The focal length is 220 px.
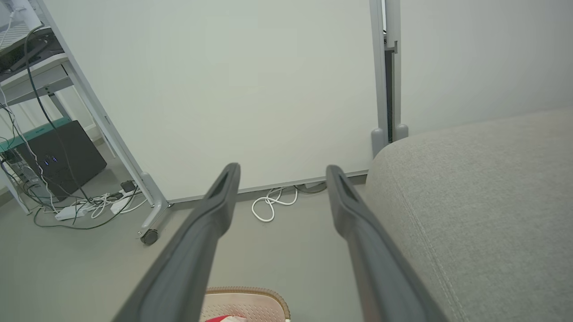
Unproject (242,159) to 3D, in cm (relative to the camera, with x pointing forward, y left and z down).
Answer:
(86.1, 16.5, -0.2)

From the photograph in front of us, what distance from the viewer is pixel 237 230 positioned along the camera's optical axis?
2.768 feet

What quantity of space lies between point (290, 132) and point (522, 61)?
726mm

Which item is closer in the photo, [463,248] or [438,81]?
[463,248]

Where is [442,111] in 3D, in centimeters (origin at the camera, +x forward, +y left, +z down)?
(69.3, -51.1, -15.8)

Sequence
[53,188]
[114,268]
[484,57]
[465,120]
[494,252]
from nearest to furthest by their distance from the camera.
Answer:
[494,252], [484,57], [465,120], [114,268], [53,188]

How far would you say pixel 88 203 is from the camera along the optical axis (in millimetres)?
1341

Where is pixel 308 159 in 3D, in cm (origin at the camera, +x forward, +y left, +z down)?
(83.9, -9.3, 0.0)

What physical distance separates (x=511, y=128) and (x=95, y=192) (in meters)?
2.222

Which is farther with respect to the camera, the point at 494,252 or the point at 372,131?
the point at 372,131

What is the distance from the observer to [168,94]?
0.755m

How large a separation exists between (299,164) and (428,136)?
19.21 inches

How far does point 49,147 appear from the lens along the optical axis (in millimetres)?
1512

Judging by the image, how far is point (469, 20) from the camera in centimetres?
55.8

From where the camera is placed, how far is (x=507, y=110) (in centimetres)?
66.5

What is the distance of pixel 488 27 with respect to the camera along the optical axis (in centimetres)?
55.9

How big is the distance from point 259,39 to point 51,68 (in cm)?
95.4

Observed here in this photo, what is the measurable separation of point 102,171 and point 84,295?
63.76 inches

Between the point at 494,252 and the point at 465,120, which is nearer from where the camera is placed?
the point at 494,252

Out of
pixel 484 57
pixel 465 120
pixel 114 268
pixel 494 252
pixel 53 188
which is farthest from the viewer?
pixel 53 188

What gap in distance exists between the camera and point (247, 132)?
80.2cm

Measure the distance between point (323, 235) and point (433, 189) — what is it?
19.08 inches

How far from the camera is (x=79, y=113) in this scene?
226.4 cm
